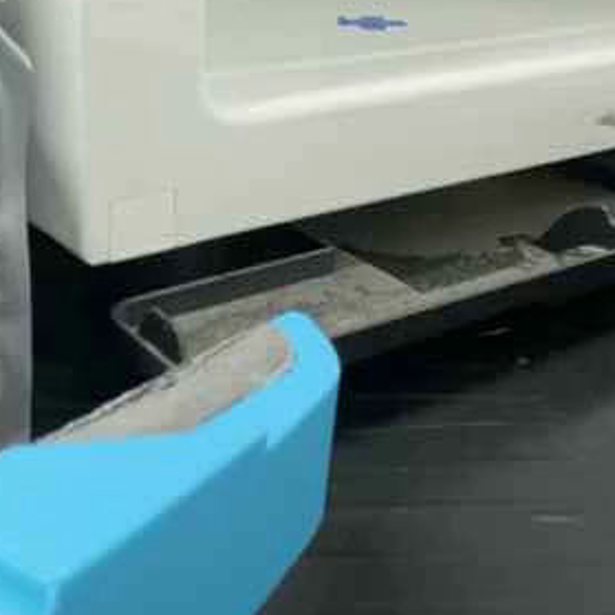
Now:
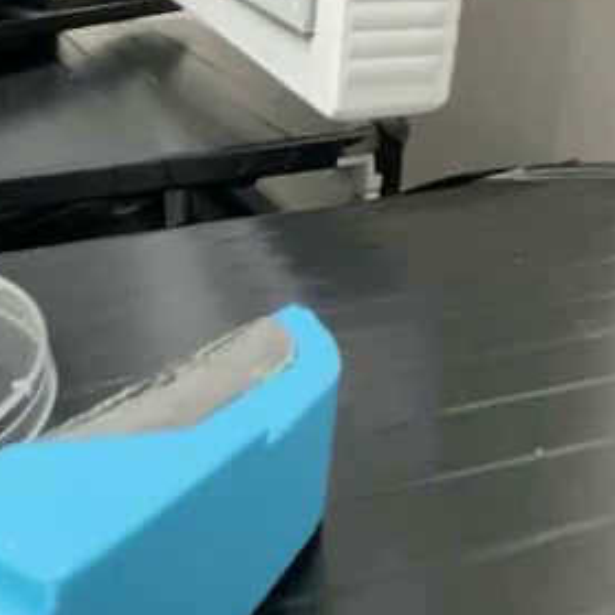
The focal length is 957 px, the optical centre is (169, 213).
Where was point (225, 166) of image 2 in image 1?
out of view
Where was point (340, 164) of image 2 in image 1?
out of view
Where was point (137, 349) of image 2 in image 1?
out of view
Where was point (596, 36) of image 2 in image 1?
out of view
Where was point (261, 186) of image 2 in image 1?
out of view
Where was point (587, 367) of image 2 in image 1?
out of view
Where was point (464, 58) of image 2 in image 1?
out of view
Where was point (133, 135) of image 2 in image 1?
out of view
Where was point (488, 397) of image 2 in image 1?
out of view
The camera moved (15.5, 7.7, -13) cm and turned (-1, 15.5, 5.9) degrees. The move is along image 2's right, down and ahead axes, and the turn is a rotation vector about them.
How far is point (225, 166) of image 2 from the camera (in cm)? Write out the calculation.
Same point in image 1: out of view, so can't triangulate
Depth ≈ 34.5 cm
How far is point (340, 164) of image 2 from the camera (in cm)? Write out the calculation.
Same point in image 1: out of view, so can't triangulate
Depth ≈ 35.8 cm
